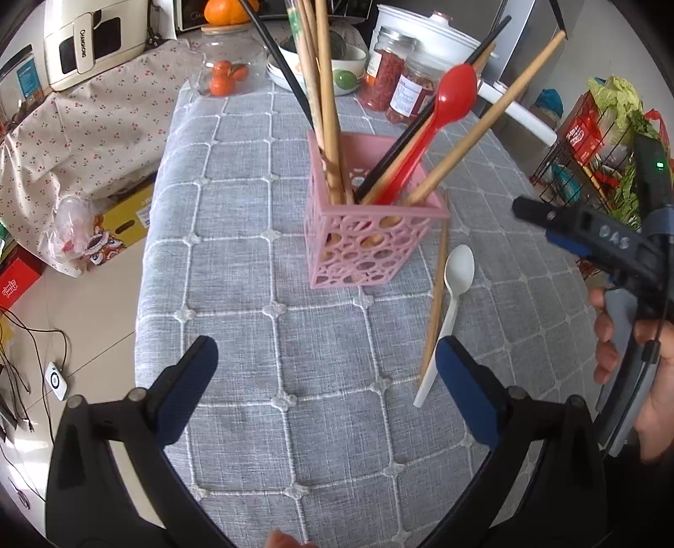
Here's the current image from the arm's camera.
the spot at pixel <272, 301> depth estimate = 196 mm
depth of the spot at pixel <463, 274> = 231 mm
the spot at pixel <223, 360> depth value = 168 mm
the spot at pixel <193, 257> range from camera = 203 mm
distant one of the spot at pixel <269, 347>, the spot at pixel <268, 151> = the spot at pixel <268, 151>
camera-to-spot at pixel <216, 376> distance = 162 mm
Euclidean the spot at pixel <269, 347>–the spot at pixel <193, 257> = 101 mm
